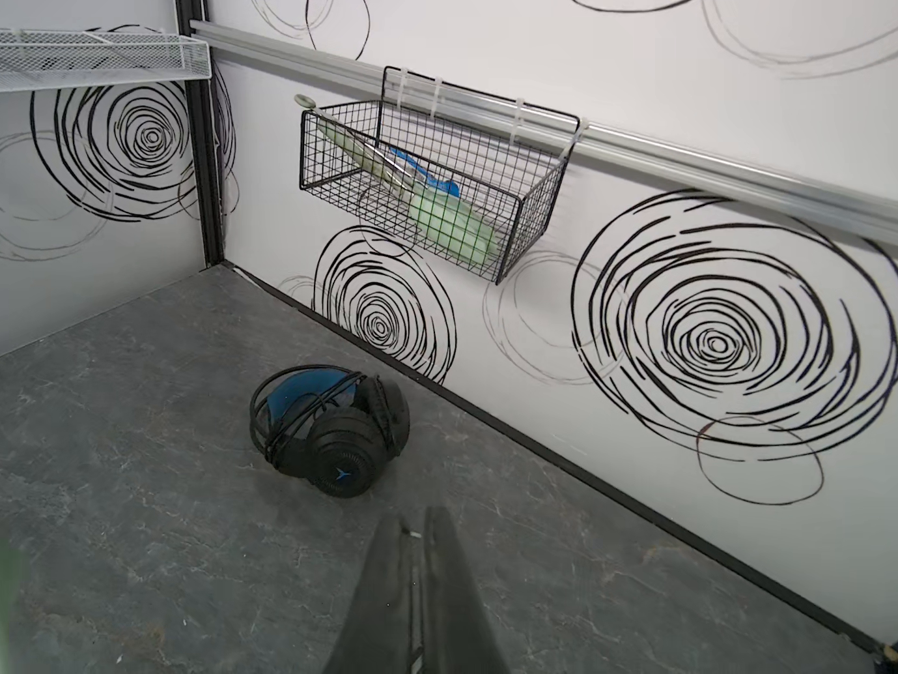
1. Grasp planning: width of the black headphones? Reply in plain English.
roughly 15.5 centimetres
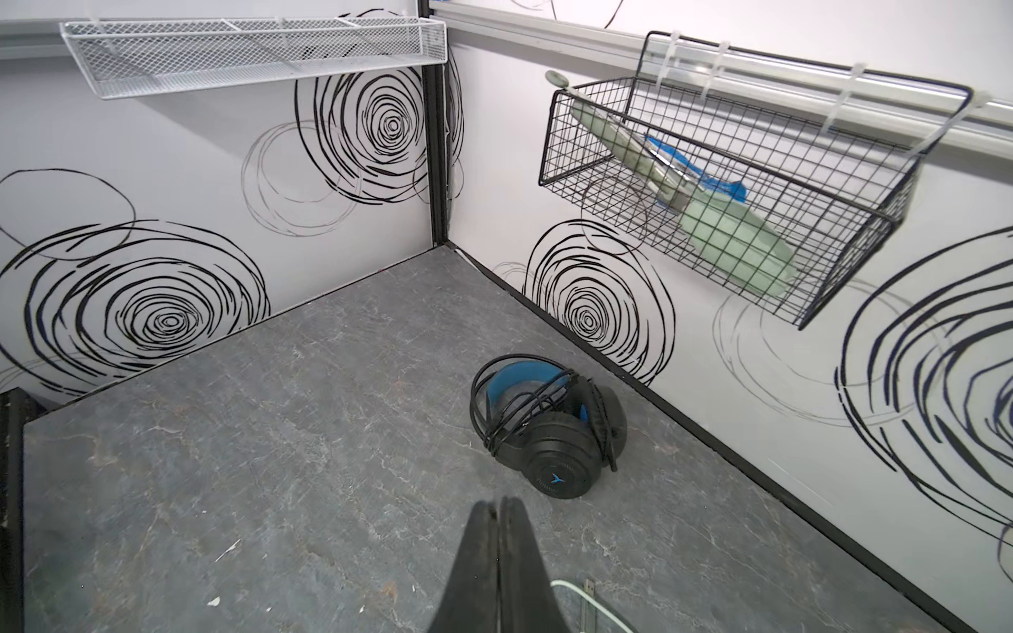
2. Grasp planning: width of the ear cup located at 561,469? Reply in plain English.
roughly 8.9 centimetres
